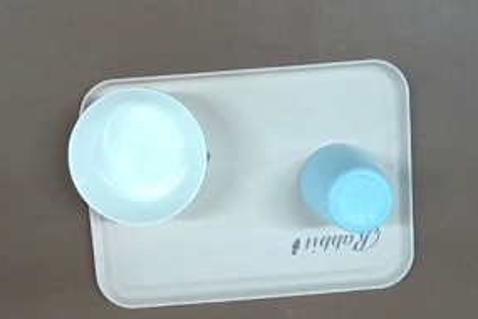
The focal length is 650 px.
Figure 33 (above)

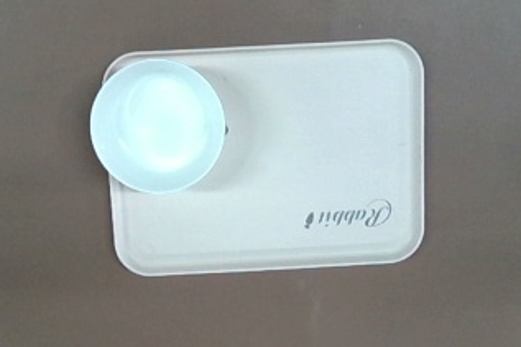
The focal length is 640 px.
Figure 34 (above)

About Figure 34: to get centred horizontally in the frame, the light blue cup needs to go right.
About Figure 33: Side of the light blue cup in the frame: right.
